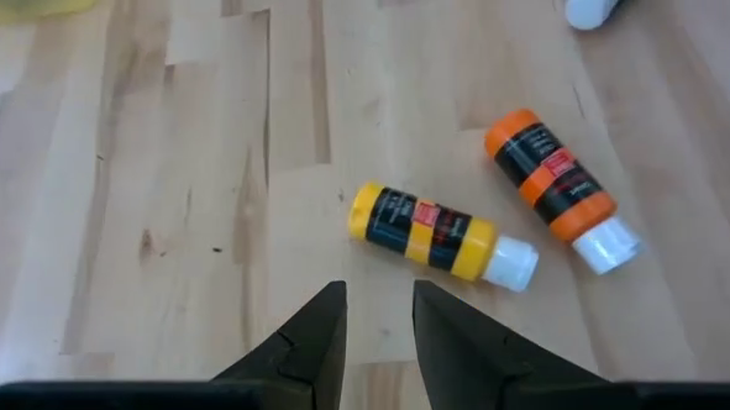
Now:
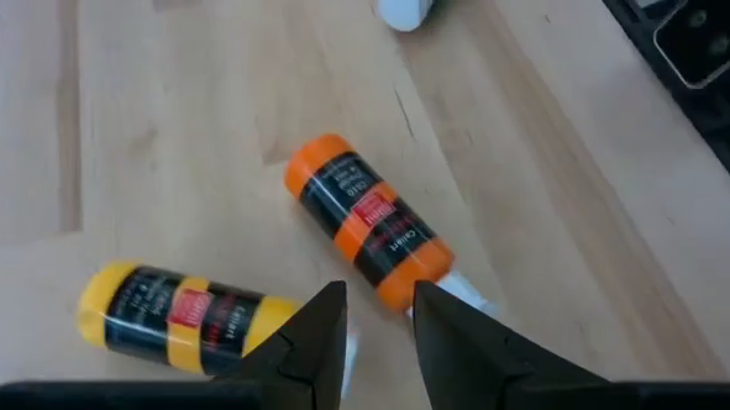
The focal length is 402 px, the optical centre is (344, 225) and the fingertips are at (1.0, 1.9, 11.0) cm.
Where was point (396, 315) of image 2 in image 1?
[562, 246]
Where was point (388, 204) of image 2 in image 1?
[570, 162]
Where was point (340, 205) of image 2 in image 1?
[530, 161]
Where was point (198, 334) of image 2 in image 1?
[432, 232]
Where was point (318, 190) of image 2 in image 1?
[512, 150]
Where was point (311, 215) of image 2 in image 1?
[501, 168]
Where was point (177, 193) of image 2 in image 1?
[396, 145]
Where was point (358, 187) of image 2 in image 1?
[547, 148]
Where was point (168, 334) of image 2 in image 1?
[410, 230]
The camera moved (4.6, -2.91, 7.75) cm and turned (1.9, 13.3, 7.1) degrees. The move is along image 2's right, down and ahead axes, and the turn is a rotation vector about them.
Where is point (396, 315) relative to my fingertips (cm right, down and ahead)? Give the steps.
In image 1: (562, 246)
Lens distortion: small
Without the rotation = (562, 246) rotated by (-1.9, -13.3, -7.1) degrees = (455, 238)
Shift in y = 238 − 315 = -77 px
Pixels from centre = 238 − 225 = 13 px
Depth = (focal length × move down − pixels from centre × move ahead) ÷ shift = (402 × (-2.91) − 13 × 7.75) ÷ (-77) = (-1169.82 − 100.75) ÷ (-77) = -1270.57 ÷ (-77) = 16.5 cm
Right of the camera = (x − centre x) × depth ÷ focal length = (396 − 344) × 16.5 ÷ 402 = 2.1 cm
Down from the camera = (y − centre y) × depth ÷ focal length = (315 − 225) × 16.5 ÷ 402 = 3.7 cm
From the fingertips = (right, down, depth) − fingertips = (2.1, 3.7, 16.5) − (1.0, 1.9, 11.0) = (1.1, 1.8, 5.5) cm
Is that point where the fingertips would close? no
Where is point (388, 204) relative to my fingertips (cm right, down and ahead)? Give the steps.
In image 1: (570, 162)
Lens distortion: small
Without the rotation = (570, 162) rotated by (-1.9, -13.3, -7.1) degrees = (451, 161)
Shift in x = 451 − 388 = 63 px
Pixels from centre = 451 − 344 = 107 px
Depth = (focal length × move right − pixels from centre × move ahead) ÷ shift = (402 × 4.6 − 107 × 7.75) ÷ 63 = (1849.2 − 829.25) ÷ 63 = 1019.95 ÷ 63 = 16.2 cm
Right of the camera = (x − centre x) × depth ÷ focal length = (388 − 344) × 16.2 ÷ 402 = 1.8 cm
Down from the camera = (y − centre y) × depth ÷ focal length = (204 − 225) × 16.2 ÷ 402 = -0.8 cm
From the fingertips = (right, down, depth) − fingertips = (1.8, -0.8, 16.2) − (1.0, 1.9, 11.0) = (0.8, -2.7, 5.2) cm
Is that point where the fingertips would close? no
